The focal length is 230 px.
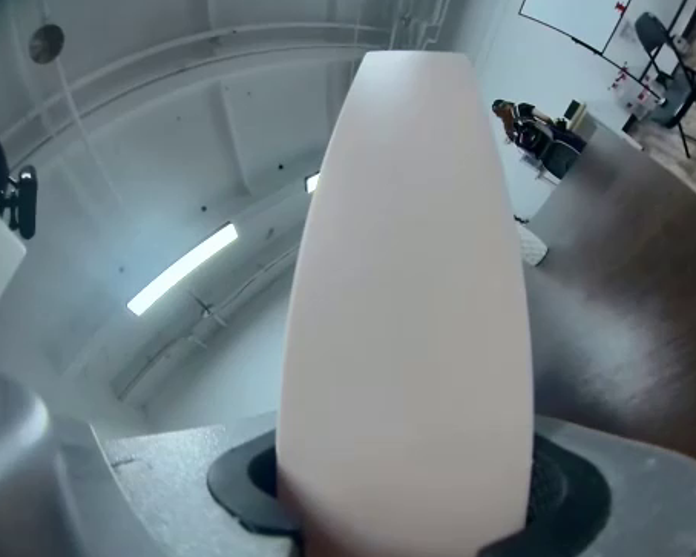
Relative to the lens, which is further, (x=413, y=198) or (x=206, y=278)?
(x=206, y=278)

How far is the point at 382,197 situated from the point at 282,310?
11.618 feet

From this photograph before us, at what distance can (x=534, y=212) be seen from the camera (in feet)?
9.323

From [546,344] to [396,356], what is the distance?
1.036ft

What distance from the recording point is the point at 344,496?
47 mm

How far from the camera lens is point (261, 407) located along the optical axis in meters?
2.730

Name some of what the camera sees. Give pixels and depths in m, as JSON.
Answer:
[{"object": "folder", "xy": [407, 280], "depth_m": 0.057}]

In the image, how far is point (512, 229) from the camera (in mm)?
53

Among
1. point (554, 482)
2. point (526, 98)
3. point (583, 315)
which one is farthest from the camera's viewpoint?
point (526, 98)

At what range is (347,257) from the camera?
0.208 ft

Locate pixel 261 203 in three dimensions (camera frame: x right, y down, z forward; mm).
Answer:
(-1064, -900, 2781)

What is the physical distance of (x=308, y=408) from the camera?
55 mm

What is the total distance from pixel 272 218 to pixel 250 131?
119.2 centimetres

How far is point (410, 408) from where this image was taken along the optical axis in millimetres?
49

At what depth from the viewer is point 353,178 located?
0.070 metres

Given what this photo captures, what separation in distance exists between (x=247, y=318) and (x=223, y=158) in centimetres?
209.9

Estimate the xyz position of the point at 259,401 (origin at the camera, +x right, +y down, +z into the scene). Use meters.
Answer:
(-1.182, 1.534, 2.769)

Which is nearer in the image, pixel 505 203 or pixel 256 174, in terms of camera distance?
pixel 505 203
